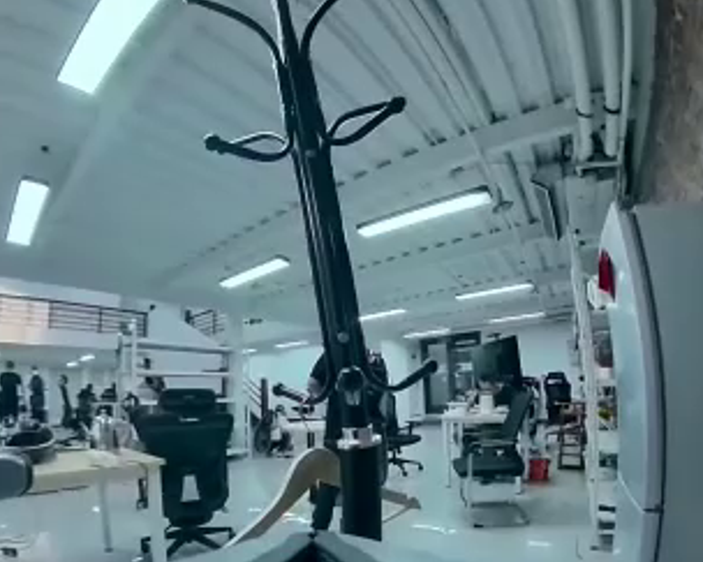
Is there a rack in this image? Return a boolean.
true
